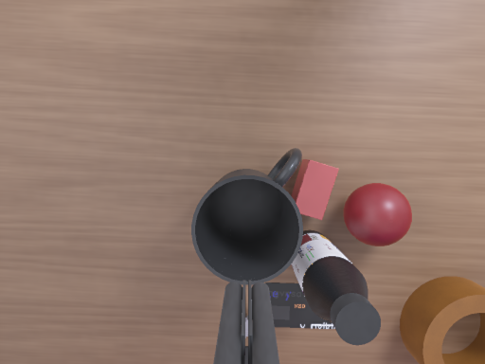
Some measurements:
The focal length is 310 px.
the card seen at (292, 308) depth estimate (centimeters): 36.2
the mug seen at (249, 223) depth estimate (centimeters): 35.1
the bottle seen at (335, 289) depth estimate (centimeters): 22.5
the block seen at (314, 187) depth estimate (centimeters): 31.5
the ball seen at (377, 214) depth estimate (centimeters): 29.0
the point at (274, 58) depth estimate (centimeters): 33.9
